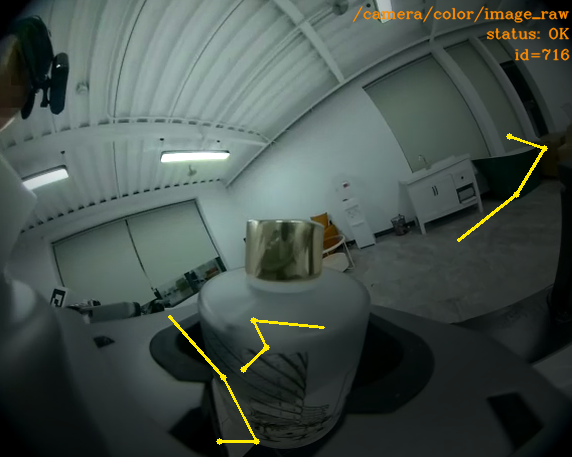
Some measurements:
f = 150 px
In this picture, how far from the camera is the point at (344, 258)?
6.9 ft
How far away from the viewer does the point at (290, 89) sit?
6.6 ft
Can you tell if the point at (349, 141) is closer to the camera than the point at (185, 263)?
yep
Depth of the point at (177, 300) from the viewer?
9.3 ft
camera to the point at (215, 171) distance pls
12.1 ft
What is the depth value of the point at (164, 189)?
10.0 ft
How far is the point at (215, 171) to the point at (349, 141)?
10.8 ft
